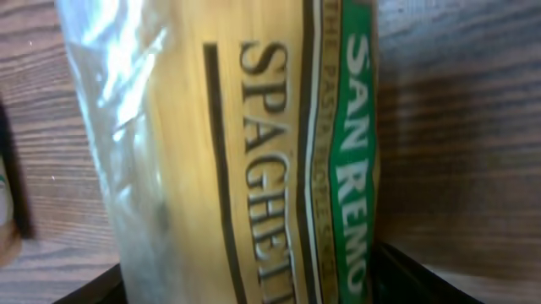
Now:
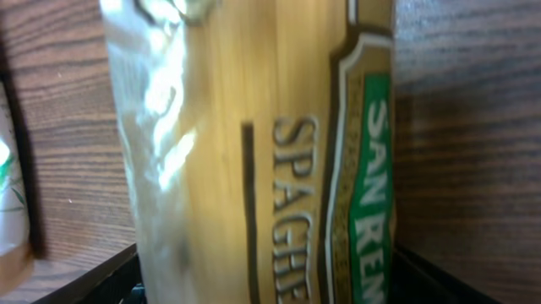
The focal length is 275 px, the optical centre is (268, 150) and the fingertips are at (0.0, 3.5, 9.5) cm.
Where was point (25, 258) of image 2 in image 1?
[11, 238]
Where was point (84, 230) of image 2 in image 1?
[70, 206]
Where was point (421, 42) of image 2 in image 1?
out of view
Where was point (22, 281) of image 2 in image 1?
[10, 261]
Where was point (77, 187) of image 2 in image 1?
[59, 163]
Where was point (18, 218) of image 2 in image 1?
[0, 196]
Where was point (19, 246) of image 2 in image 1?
[4, 224]
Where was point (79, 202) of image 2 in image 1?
[62, 178]
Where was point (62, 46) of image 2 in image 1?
[32, 11]
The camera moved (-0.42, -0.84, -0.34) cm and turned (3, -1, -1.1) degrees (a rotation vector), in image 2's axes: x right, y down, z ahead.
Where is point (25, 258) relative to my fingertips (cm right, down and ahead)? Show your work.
In image 1: (11, 238)
Lens distortion: small
Corrected for the turn = (11, 238) rotated by (-3, 1, 1.1) degrees = (14, 248)
Parallax in x = 14 - 25 = -11 px
Pixels from centre = 14 - 268 = -254 px
Depth = (focal length * move right - pixels from centre * move ahead) / parallax = (275 * (-0.42) - (-254) * (-0.34)) / (-11) = (-115.5 - 86.36) / (-11) = -201.86 / (-11) = 18.4 cm
Right of the camera ≈ -16.4 cm
Down from the camera ≈ 7.3 cm
Offset = (right, down, depth) - fingertips = (-16.4, 7.3, 18.4) - (0.0, 3.5, 9.5) = (-16.4, 3.8, 8.9) cm
Between the fingers? no
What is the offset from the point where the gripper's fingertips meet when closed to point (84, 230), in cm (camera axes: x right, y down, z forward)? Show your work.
In image 1: (70, 206)
Lens distortion: small
Corrected for the turn = (70, 206) rotated by (-3, 1, 1.1) degrees = (74, 217)
Parallax in y = 217 - 230 = -13 px
Pixels from centre = 217 - 150 = 67 px
Depth = (focal length * move down - pixels from centre * move ahead) / parallax = (275 * (-0.84) - 67 * (-0.34)) / (-13) = (-231 - (-22.78)) / (-13) = -208.22 / (-13) = 16.0 cm
Right of the camera = (x - centre x) * depth / focal length = (84 - 268) * 16.0 / 275 = -10.7 cm
Down from the camera = (y - centre y) * depth / focal length = (230 - 150) * 16.0 / 275 = 4.7 cm
Offset = (right, down, depth) - fingertips = (-10.7, 4.7, 16.0) - (0.0, 3.5, 9.5) = (-10.7, 1.2, 6.5) cm
Between the fingers? no
